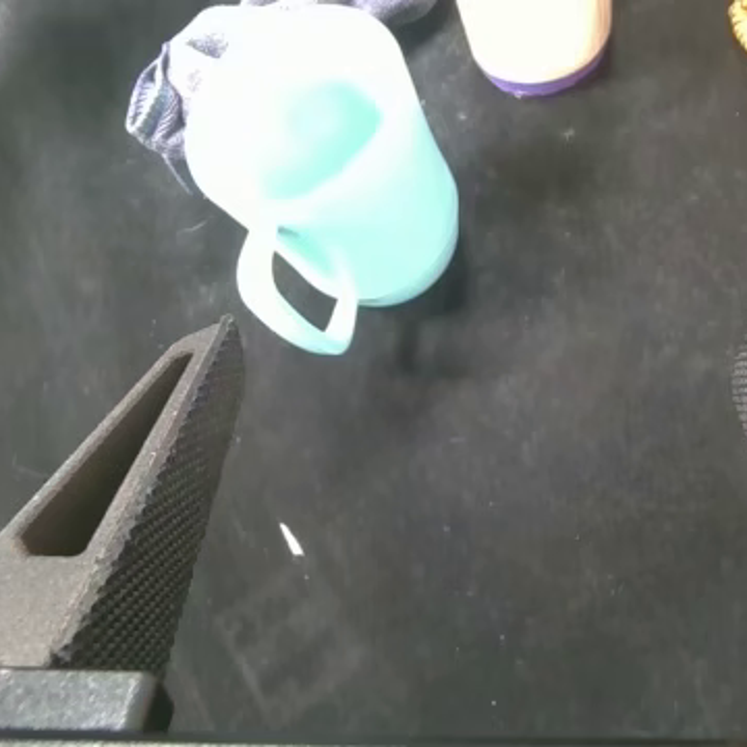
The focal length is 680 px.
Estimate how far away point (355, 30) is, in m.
0.218
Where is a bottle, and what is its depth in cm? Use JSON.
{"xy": [536, 38], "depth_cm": 27.5}
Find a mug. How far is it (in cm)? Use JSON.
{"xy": [310, 146], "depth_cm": 23.8}
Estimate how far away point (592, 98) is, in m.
0.290
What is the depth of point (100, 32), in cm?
40.9
